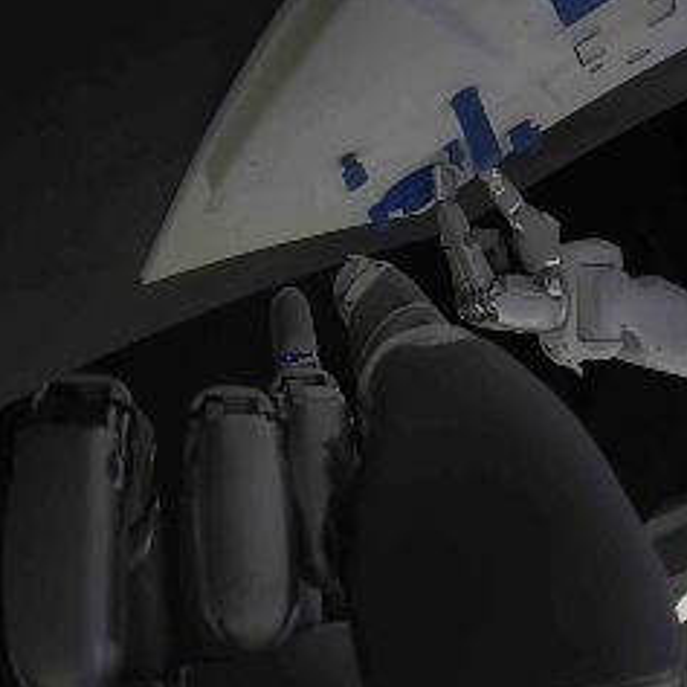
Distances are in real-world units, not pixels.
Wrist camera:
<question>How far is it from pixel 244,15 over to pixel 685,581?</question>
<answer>237.9cm</answer>
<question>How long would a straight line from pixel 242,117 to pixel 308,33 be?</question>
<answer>4.4cm</answer>
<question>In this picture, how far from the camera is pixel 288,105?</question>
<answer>14.4cm</answer>
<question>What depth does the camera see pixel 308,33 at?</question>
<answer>12.0cm</answer>
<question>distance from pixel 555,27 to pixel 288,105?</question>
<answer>17.1cm</answer>
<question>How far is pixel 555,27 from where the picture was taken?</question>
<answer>18.6cm</answer>
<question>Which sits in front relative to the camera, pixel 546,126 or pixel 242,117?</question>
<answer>pixel 242,117</answer>
